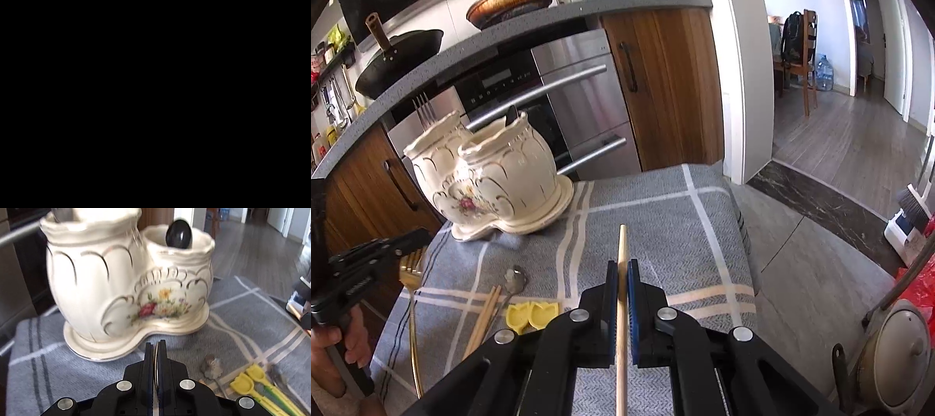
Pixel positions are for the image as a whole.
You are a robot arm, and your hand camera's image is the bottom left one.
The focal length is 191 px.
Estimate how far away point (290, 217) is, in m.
2.50
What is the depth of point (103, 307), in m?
0.14
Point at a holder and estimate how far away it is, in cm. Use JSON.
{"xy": [125, 285], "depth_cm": 14.6}
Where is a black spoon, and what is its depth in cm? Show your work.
Location: (179, 234)
Endpoints: (166, 231), (192, 235)
Span in the image = sqrt((192 - 166)**2 + (235 - 231)**2) = 26 px
Physical span ~ 3.0 cm
Distance from the camera = focal length * physical span / span in the image = 191 * 3.0 / 26 = 22.0 cm
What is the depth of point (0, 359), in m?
0.33
